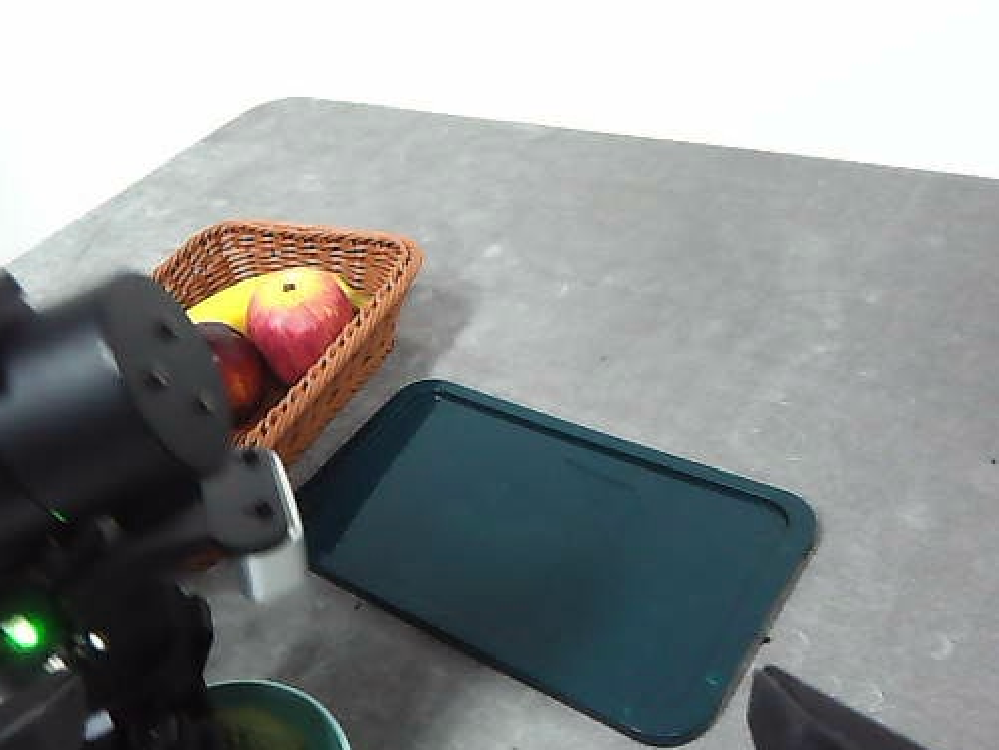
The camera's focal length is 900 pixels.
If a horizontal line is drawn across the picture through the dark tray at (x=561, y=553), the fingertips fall below it.
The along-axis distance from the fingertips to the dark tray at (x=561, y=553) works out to 32.9 centimetres.
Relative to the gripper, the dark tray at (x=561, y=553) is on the right.
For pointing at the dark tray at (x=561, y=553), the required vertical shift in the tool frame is down.
